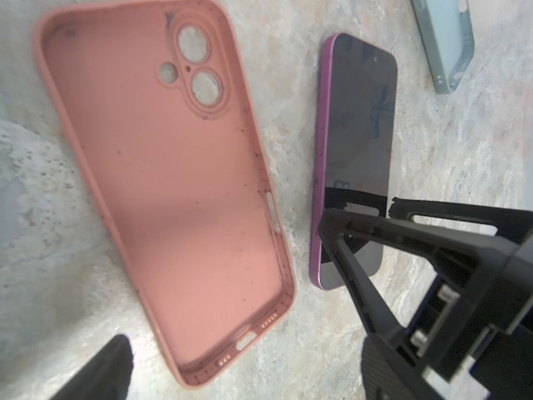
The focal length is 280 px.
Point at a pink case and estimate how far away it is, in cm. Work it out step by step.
Location: (165, 191)
Edge pixels: (98, 210), (263, 146)
Span in pixels = √((263 − 98)² + (210 − 146)²) = 177 px
Real span ≈ 7.9 cm
Distance from the camera = focal length × real span ÷ span in pixels = 280 × 7.9 ÷ 177 = 12.5 cm
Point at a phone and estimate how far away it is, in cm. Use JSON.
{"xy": [356, 139], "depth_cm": 18.2}
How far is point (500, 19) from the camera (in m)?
0.343
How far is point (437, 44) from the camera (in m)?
0.234
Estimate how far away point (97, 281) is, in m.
0.109
